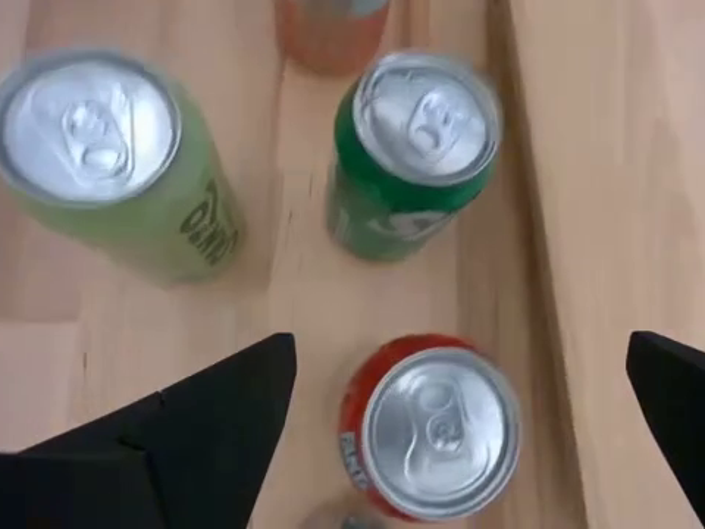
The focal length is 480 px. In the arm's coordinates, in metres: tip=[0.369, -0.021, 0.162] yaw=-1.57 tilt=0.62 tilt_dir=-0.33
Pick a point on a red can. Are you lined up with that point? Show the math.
Red can: at (432, 432)
Going straight down, the gripper lands at: (420, 356)
Offset right in the image ≈ 0.004 m
Offset up in the image ≈ -0.024 m
Image right, in the arm's axes = (cos(yaw), sin(yaw)) = (cos(-1.57), sin(-1.57)) = (0.001, -1.000)
Image up, in the arm's axes = (-sin(yaw), cos(yaw)) = (1.000, 0.001)
Move = offset right × image right + offset up × image up = 0.004 × (0.001, -1.000) + (-0.024) × (1.000, 0.001) = (-0.024, -0.004) m
Target = tip + move = (0.369, -0.021) + (-0.024, -0.004) = (0.345, -0.025) m
Distance to move = √((-0.024)² + (-0.004)²) = 0.024 m
Lined up (within 0.02 m)? 0.024 ≥ 0.02, so no
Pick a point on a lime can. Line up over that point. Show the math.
Lime can: at (94, 147)
Going straight down, the gripper lands at: (420, 356)
Offset right in the image ≈ -0.105 m
Offset up in the image ≈ 0.062 m
Image right, in the arm's axes = (cos(yaw), sin(yaw)) = (cos(-1.57), sin(-1.57)) = (0.001, -1.000)
Image up, in the arm's axes = (-sin(yaw), cos(yaw)) = (1.000, 0.001)
Move = offset right × image right + offset up × image up = -0.105 × (0.001, -1.000) + 0.062 × (1.000, 0.001) = (0.062, 0.105) m
Target = tip + move = (0.369, -0.021) + (0.062, 0.105) = (0.431, 0.084) m
Distance to move = √(0.062² + 0.105²) = 0.122 m
Lined up to begin with (within 0.02 m)? 0.122 ≥ 0.02, so no
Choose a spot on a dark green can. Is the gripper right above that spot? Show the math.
Dark green can: at (419, 140)
Going straight down, the gripper lands at: (420, 356)
Offset right in the image ≈ -0.002 m
Offset up in the image ≈ 0.076 m
Image right, in the arm's axes = (cos(yaw), sin(yaw)) = (cos(-1.57), sin(-1.57)) = (0.001, -1.000)
Image up, in the arm's axes = (-sin(yaw), cos(yaw)) = (1.000, 0.001)
Move = offset right × image right + offset up × image up = -0.002 × (0.001, -1.000) + 0.076 × (1.000, 0.001) = (0.076, 0.002) m
Target = tip + move = (0.369, -0.021) + (0.076, 0.002) = (0.445, -0.019) m
Distance to move = √(0.076² + 0.002²) = 0.076 m
Lined up (within 0.02 m)? 0.076 ≥ 0.02, so no
